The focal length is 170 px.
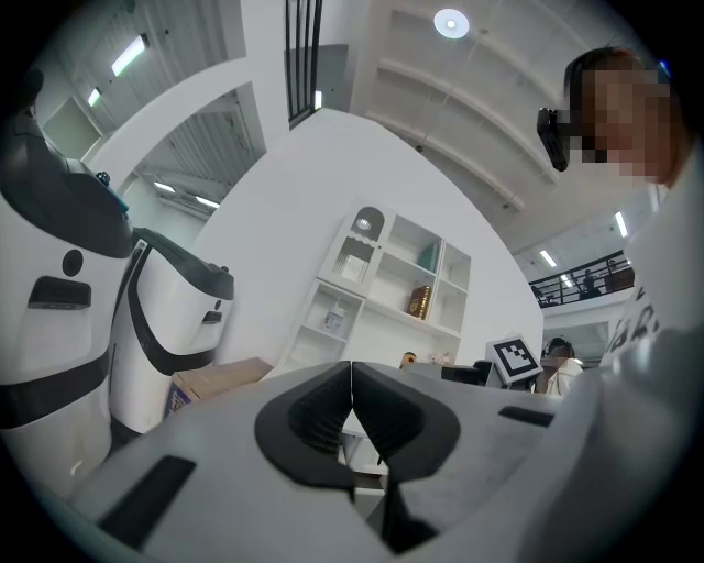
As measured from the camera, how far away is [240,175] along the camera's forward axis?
2162mm

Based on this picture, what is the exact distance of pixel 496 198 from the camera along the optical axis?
3878mm

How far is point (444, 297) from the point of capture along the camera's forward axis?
4.134ft

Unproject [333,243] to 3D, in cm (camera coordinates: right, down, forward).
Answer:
(-10.5, -22.7, 95.7)

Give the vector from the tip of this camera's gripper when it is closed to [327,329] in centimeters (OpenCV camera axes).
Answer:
(-13.9, 20.0, 75.7)

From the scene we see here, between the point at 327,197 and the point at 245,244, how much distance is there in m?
0.767

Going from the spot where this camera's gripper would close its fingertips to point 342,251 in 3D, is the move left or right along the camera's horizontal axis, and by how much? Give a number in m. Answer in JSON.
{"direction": "left", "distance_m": 0.062}

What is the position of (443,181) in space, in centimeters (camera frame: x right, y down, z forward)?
(110.5, -120.7, 167.1)

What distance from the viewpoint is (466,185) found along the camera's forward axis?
4016 millimetres

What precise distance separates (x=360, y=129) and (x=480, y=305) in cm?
250.3

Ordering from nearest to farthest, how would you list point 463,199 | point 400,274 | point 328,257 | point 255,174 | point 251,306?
point 328,257
point 251,306
point 400,274
point 255,174
point 463,199

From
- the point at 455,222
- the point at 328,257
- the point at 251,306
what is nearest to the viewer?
the point at 328,257

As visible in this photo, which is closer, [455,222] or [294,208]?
[294,208]

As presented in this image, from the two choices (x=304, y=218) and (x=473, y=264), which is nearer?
(x=304, y=218)

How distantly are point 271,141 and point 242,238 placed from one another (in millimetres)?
1181

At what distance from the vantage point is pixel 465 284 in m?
1.095

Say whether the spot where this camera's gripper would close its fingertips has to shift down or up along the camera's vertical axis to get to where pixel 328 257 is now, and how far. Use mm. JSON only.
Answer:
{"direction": "up", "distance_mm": 192}

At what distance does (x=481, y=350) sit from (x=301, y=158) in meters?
2.515

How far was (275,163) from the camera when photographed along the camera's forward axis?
1372 millimetres

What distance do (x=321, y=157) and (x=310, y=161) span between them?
123 mm

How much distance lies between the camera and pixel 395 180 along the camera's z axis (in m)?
1.508

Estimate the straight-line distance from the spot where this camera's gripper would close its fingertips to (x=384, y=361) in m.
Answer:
1.117

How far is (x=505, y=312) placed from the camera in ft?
4.480

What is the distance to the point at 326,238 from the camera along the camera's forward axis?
122.5cm

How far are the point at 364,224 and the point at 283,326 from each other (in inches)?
33.51

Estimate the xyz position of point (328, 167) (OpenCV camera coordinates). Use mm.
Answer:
(-228, -1118, 1424)

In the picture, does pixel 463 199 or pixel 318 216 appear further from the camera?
pixel 463 199
